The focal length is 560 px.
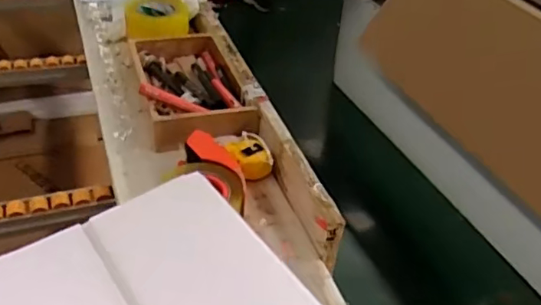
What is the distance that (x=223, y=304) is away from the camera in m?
0.593

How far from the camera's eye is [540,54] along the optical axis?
180.0cm

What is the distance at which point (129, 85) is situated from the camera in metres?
1.014

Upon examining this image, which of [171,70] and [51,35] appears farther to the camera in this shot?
[51,35]

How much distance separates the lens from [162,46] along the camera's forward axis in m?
1.074

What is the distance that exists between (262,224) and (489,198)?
1.498m

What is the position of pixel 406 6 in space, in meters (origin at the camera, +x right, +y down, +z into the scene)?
(0.533, -0.572, 2.182)

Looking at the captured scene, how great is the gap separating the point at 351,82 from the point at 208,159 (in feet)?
6.061

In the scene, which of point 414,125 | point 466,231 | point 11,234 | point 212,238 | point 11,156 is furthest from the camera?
point 414,125

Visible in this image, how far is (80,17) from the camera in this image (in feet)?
4.161

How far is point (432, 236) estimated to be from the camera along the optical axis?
1.918 metres

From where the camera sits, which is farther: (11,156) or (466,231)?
(466,231)

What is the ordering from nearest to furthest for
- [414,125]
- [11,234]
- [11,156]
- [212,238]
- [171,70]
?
[212,238], [11,234], [171,70], [11,156], [414,125]

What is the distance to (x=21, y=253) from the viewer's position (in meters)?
0.634

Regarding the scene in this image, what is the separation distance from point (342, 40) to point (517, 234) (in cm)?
118.0

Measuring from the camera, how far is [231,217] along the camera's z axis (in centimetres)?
68.1

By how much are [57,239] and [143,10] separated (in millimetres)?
608

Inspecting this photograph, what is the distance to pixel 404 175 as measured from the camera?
2.028 metres

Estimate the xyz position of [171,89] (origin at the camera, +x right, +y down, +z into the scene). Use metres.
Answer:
(-0.179, -0.114, 1.004)

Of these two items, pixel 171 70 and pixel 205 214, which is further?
pixel 171 70

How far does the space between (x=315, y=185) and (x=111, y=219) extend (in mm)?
266

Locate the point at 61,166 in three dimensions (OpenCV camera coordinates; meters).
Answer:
(-0.647, 0.044, 1.723)

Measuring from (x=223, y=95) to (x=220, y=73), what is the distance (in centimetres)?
9.4
